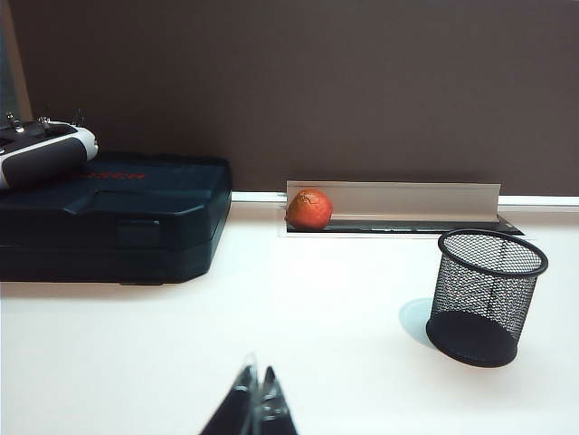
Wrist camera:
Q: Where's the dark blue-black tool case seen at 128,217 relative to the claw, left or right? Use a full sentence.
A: Relative to the gripper, the dark blue-black tool case seen at 128,217 is on the left.
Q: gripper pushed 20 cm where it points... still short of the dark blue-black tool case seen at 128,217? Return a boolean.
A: True
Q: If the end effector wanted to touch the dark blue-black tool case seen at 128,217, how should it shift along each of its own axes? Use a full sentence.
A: In the gripper's own frame, the offset from the fingertips to the dark blue-black tool case seen at 128,217 is 17.7 cm to the left, 13.6 cm down and 32.5 cm forward.
